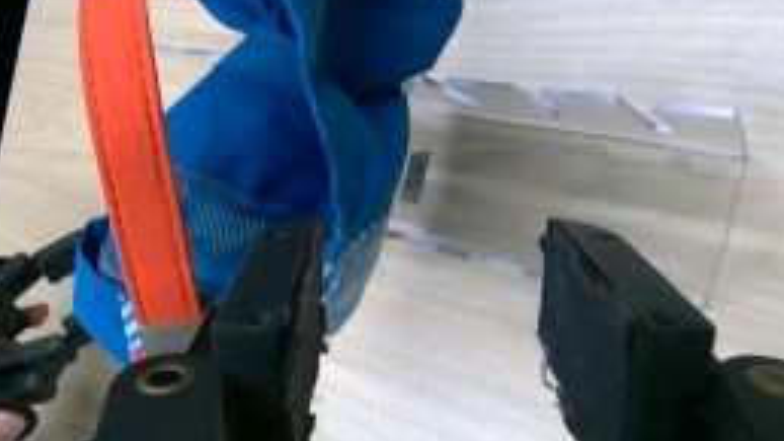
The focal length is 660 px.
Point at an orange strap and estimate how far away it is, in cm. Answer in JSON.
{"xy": [126, 153], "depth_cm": 13.9}
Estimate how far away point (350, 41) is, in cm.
18.5
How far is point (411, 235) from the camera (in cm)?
33.2
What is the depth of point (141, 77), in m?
0.138
